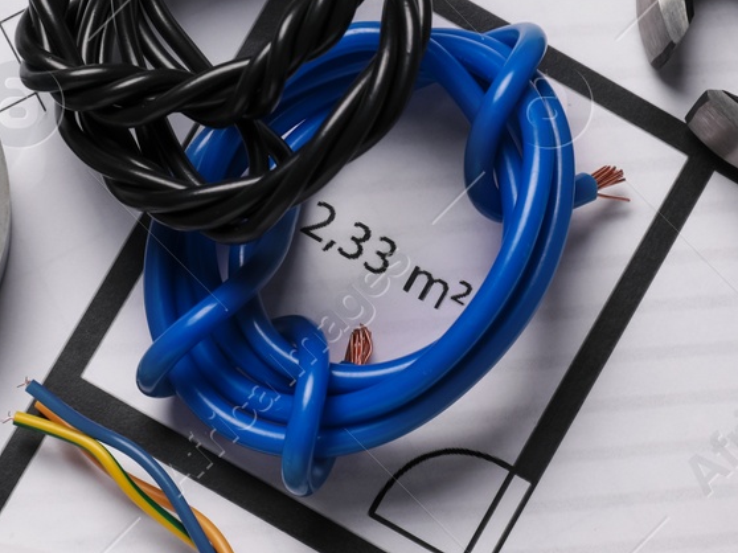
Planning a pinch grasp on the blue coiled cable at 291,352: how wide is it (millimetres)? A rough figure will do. approximately 69 mm
